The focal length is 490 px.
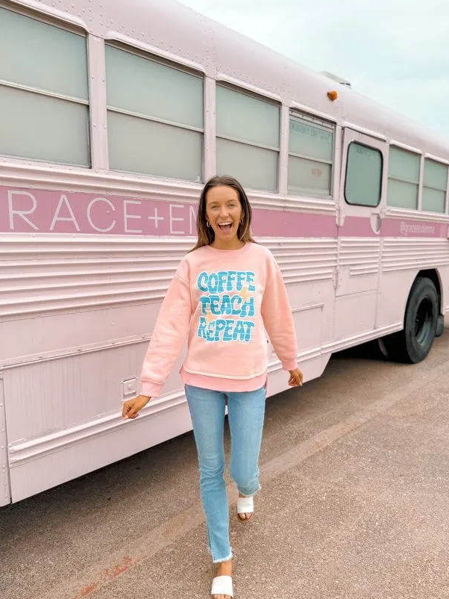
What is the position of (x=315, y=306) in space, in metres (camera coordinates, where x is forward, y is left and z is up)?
(3.68, -0.69, -0.05)

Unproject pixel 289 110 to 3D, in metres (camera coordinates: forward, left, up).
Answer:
(3.22, -0.43, 1.25)

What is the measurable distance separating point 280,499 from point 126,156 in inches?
80.6

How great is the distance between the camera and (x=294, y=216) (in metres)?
3.40

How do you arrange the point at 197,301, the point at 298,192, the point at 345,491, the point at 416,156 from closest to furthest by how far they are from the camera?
the point at 197,301 → the point at 345,491 → the point at 298,192 → the point at 416,156

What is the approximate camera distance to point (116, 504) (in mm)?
2754

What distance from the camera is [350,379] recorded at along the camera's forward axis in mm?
5027

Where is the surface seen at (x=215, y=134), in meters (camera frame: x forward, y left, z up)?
(2.76, 0.05, 0.93)

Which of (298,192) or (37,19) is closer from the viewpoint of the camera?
(37,19)

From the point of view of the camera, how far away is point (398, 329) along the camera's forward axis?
497 centimetres

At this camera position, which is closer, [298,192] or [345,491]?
[345,491]

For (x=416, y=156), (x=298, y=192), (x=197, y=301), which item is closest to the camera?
(x=197, y=301)

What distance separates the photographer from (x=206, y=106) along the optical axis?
2.67 m

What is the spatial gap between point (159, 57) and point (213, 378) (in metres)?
1.62

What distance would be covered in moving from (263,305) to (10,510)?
1.87 meters

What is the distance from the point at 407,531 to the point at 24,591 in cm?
184

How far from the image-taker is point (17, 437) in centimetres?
208

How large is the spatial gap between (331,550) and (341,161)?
274 centimetres

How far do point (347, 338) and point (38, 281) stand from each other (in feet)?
9.13

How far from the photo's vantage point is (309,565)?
7.35 feet

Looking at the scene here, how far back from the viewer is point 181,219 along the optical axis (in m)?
2.66

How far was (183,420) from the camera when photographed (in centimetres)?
280

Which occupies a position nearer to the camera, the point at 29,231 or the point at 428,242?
the point at 29,231
